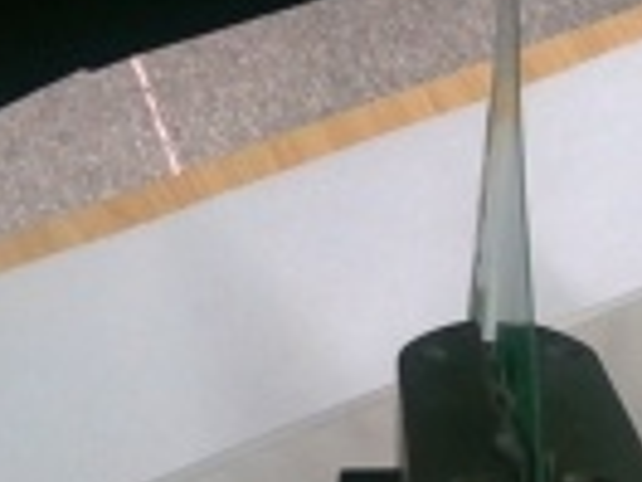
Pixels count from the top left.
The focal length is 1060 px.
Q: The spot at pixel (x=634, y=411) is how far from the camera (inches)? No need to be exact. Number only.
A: 11
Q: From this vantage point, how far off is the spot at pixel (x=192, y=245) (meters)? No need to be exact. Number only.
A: 0.43
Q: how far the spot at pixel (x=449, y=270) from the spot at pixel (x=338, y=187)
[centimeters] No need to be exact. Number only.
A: 6
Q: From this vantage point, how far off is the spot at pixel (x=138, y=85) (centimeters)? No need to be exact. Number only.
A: 154
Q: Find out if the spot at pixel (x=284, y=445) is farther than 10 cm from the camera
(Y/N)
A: Y.
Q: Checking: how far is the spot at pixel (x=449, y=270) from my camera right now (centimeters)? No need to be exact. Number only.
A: 40
